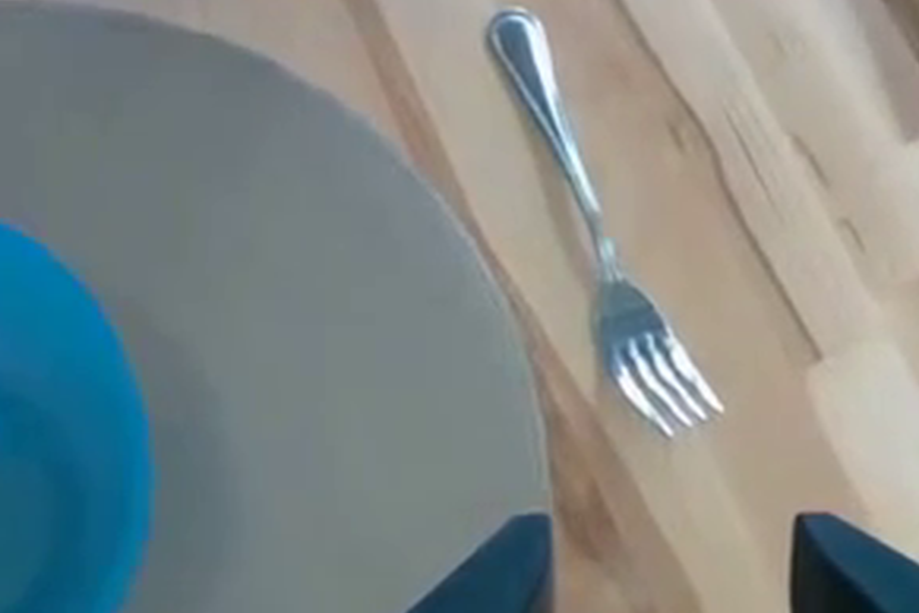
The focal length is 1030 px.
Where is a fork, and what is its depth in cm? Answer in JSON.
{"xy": [601, 235], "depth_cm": 39.3}
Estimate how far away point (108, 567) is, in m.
0.29
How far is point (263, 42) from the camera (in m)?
0.40
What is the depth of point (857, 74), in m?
0.43
